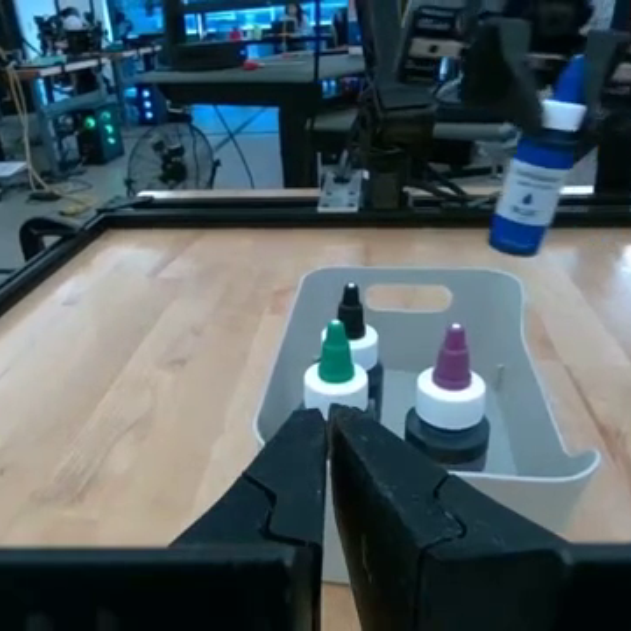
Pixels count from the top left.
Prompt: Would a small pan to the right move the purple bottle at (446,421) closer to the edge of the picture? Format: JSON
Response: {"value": "no"}

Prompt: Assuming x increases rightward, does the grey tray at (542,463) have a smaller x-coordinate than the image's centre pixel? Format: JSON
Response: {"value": "no"}

